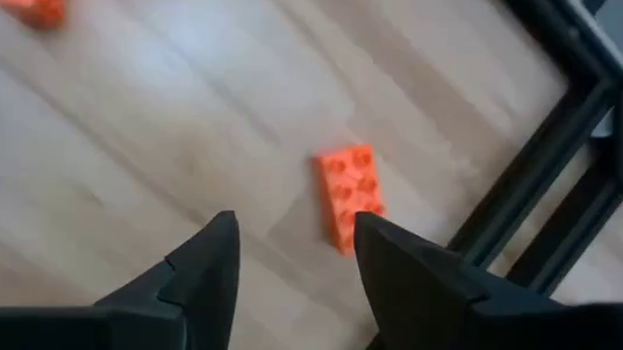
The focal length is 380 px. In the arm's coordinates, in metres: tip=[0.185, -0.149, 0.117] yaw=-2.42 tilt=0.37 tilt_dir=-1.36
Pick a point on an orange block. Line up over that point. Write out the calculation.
Orange block: pixel (348, 169)
Going straight down, the gripper lands at: (245, 186)
Offset right in the image ≈ 0.059 m
Offset up in the image ≈ 0.011 m
Image right, in the arm's axes = (cos(yaw), sin(yaw)) = (cos(-2.42), sin(-2.42)) = (-0.751, -0.661)
Image up, in the arm's axes = (-sin(yaw), cos(yaw)) = (0.661, -0.751)
Move = offset right × image right + offset up × image up = 0.059 × (-0.751, -0.661) + 0.011 × (0.661, -0.751) = (-0.037, -0.047) m
Goal = tip + move = (0.185, -0.149) + (-0.037, -0.047) = (0.148, -0.196) m
Distance to move = √((-0.037)² + (-0.047)²) = 0.060 m
Lined up before moving (within 0.02 m)? 0.060 ≥ 0.02, so no
